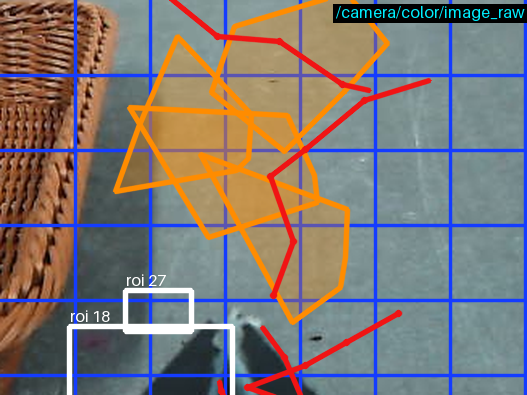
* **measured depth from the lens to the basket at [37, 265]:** 24cm
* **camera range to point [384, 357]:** 29cm
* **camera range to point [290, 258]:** 33cm
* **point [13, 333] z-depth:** 22cm
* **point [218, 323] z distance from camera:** 30cm
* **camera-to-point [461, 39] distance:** 55cm
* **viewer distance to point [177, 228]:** 35cm
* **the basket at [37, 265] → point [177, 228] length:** 12cm
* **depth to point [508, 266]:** 33cm
